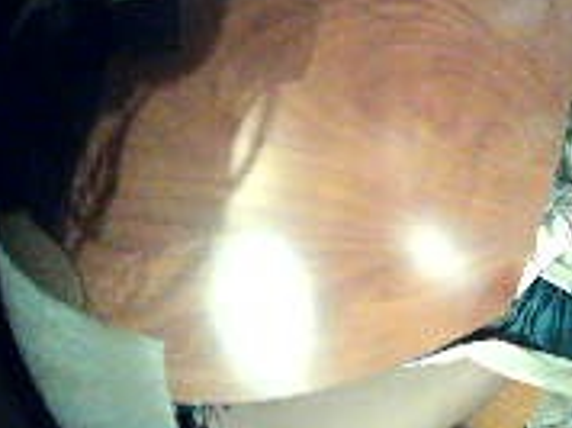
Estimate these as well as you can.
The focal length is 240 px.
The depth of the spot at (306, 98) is 9.8 cm.
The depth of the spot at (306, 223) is 11.9 cm.
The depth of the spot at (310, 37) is 8.8 cm.
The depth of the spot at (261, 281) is 12.6 cm.
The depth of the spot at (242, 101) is 9.6 cm.
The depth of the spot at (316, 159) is 10.8 cm.
